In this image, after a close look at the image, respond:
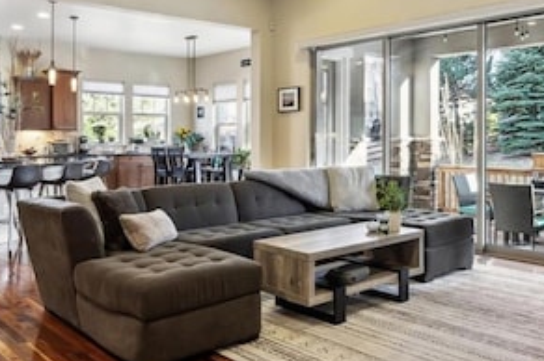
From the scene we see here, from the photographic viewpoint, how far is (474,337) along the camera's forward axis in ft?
10.9

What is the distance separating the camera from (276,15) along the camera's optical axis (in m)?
7.68

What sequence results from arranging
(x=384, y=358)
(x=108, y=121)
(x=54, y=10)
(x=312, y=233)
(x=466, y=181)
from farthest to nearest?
(x=108, y=121) → (x=54, y=10) → (x=466, y=181) → (x=312, y=233) → (x=384, y=358)

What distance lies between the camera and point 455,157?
19.7 ft

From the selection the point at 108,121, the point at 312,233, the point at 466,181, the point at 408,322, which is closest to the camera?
the point at 408,322

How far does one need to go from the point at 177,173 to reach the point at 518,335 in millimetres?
7155

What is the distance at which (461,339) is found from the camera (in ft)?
10.8

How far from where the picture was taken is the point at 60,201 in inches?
146

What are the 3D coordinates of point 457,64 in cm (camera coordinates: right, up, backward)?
(209, 131, -591)

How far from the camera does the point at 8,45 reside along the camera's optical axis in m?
10.2

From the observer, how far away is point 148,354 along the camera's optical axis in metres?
2.89

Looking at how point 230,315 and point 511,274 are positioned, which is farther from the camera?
point 511,274

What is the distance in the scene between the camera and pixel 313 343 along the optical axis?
3.28 meters

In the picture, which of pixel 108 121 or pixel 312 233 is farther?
pixel 108 121

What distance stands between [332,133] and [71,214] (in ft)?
14.9

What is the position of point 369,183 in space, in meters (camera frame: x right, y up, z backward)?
(1.08, -0.02, -5.87)

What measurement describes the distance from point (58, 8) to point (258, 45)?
2.99 metres

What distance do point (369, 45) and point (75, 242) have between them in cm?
461

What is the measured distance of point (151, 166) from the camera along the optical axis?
1128 centimetres

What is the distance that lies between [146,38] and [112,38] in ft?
2.08

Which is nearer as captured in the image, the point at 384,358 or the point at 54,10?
the point at 384,358

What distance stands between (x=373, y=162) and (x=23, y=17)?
5.99 metres

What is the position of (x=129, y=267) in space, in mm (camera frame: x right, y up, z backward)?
(-829, -503, -3254)
